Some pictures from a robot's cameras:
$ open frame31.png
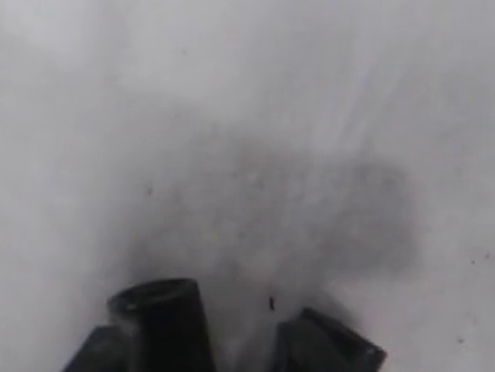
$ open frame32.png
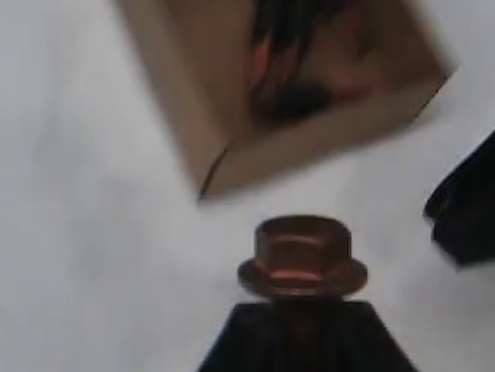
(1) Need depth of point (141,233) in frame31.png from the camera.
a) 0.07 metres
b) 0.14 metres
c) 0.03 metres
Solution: b)
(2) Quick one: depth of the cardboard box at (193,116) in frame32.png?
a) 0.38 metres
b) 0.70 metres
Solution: a)
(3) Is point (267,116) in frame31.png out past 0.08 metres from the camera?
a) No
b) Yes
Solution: b)
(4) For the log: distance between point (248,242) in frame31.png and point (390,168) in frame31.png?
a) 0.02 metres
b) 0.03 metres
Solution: b)
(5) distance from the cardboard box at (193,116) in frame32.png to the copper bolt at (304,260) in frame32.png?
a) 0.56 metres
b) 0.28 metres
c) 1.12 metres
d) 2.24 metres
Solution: b)
